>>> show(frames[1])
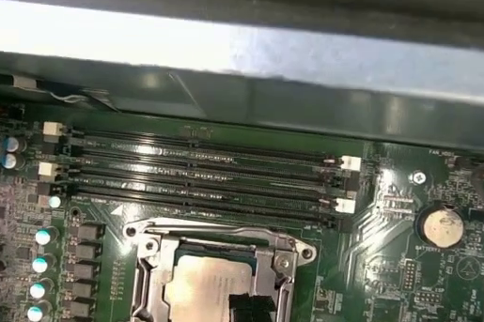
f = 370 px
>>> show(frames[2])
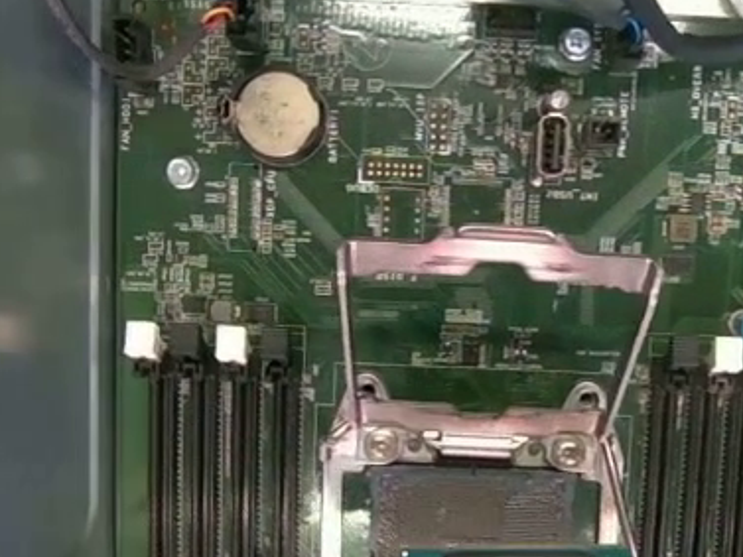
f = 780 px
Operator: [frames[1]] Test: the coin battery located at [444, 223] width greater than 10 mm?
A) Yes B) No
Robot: A)
